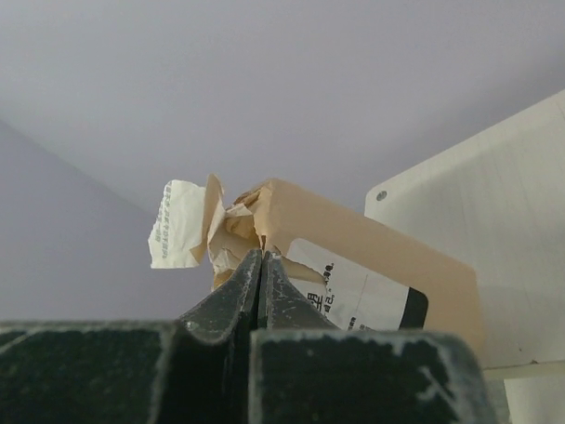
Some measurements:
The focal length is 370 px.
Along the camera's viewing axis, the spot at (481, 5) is 269 mm out.
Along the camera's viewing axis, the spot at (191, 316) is 81 mm out.
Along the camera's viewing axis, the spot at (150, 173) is 505 mm out.
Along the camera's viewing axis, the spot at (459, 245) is 261 mm out.
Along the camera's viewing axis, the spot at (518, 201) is 247 mm out.
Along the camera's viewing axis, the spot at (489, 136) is 302 mm out.
